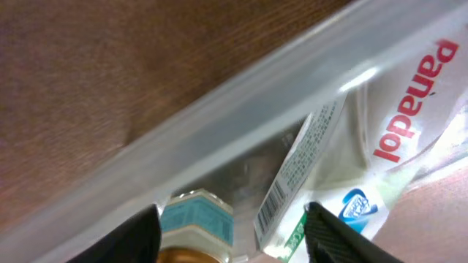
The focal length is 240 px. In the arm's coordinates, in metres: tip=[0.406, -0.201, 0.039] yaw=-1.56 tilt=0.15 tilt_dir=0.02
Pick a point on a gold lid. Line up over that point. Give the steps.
Gold lid: pixel (171, 252)
Where the gripper would land: (233, 166)
Offset right in the image ≈ -0.025 m
Offset up in the image ≈ -0.016 m
Image right, in the arm's axes = (cos(yaw), sin(yaw)) = (cos(-1.56), sin(-1.56)) = (0.011, -1.000)
Image up, in the arm's axes = (-sin(yaw), cos(yaw)) = (1.000, 0.011)
Move = offset right × image right + offset up × image up = -0.025 × (0.011, -1.000) + (-0.016) × (1.000, 0.011) = (-0.016, 0.025) m
New position = tip + move = (0.406, -0.201) + (-0.016, 0.025) = (0.390, -0.176) m
Length of the move = √((-0.016)² + 0.025²) = 0.030 m
Lined up already (within 0.02 m)? 0.030 ≥ 0.02, so no
